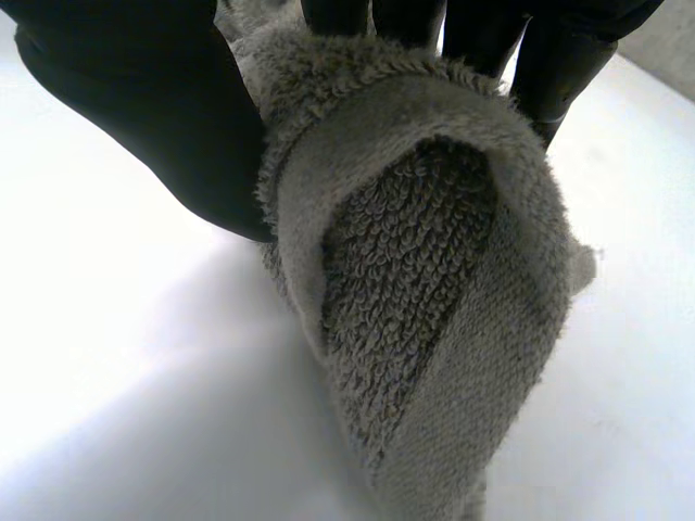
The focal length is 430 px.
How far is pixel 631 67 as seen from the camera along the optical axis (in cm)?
54.2

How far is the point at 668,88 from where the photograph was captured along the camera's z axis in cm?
53.9

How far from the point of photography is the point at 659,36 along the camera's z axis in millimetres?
539

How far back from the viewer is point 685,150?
17.17 inches

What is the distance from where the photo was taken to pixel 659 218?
359 mm

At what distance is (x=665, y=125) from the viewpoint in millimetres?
459

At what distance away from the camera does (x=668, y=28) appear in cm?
53.0

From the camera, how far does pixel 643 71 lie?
1.816ft

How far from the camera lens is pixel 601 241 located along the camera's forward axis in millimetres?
330
